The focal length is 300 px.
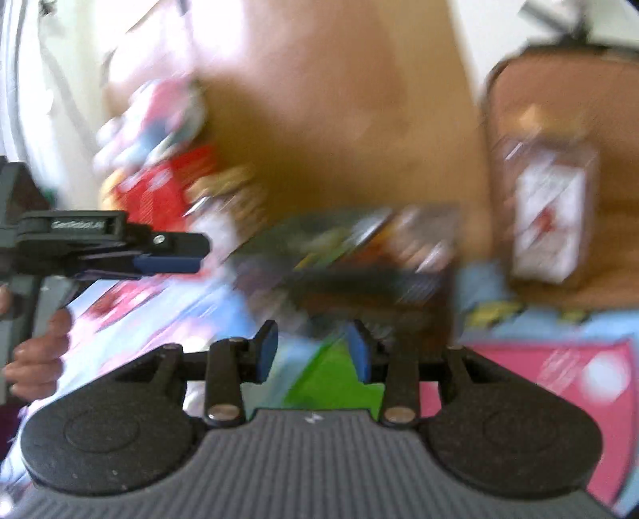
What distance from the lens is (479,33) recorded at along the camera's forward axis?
0.215m

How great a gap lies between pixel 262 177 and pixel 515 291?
384mm

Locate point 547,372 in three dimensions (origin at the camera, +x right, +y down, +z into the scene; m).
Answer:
(0.159, 0.078, 0.143)

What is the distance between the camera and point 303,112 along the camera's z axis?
1.211 ft

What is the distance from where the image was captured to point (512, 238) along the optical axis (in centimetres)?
22.3

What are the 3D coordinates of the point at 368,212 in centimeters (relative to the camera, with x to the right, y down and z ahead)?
(5.8, -4.6, 30.3)

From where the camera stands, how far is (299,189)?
436 mm

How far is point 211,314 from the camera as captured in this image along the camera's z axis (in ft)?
1.098

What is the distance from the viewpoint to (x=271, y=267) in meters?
0.236

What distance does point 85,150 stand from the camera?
0.605m

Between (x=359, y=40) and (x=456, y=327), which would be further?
(x=359, y=40)

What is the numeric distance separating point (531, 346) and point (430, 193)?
0.760ft

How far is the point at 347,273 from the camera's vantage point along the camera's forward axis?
0.663 feet

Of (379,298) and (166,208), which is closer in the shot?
(379,298)

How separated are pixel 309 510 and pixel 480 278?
0.974 ft

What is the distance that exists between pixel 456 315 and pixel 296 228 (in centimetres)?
19.4

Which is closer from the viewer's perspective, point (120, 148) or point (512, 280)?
point (512, 280)
